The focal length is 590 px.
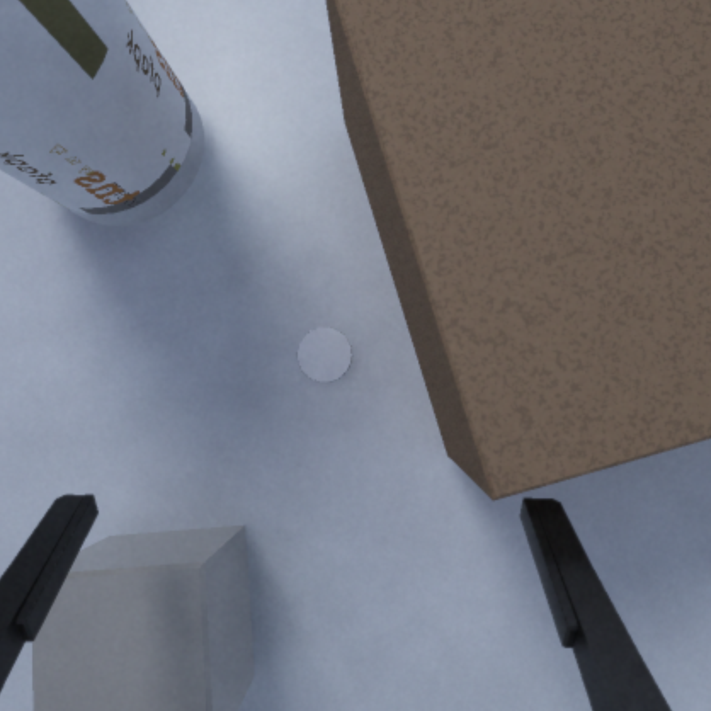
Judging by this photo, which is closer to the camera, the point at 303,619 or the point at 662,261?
the point at 662,261

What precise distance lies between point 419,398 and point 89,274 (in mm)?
136

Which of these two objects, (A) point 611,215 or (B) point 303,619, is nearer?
(A) point 611,215

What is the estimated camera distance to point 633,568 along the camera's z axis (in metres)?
0.208

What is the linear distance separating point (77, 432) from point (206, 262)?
0.080 meters

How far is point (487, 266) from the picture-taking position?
0.408 ft

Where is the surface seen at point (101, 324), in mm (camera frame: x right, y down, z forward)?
(-98, -13, 224)

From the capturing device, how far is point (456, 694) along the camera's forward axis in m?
0.209

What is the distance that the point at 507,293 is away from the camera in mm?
124

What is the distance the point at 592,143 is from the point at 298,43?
150 millimetres

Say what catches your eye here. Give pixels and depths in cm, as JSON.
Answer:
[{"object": "cube", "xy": [145, 650], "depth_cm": 16.6}, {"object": "bottle", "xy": [17, 31], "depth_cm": 12.1}, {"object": "box", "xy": [597, 148], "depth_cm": 12.5}, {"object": "coin", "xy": [324, 354], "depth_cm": 21.7}]

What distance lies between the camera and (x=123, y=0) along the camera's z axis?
0.517 feet

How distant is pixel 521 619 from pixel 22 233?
23.5 centimetres

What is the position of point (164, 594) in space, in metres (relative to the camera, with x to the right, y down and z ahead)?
(-0.053, 0.065, 0.166)

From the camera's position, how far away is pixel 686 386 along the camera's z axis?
0.120 metres

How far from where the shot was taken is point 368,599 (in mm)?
212

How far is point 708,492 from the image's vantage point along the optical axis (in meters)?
0.209
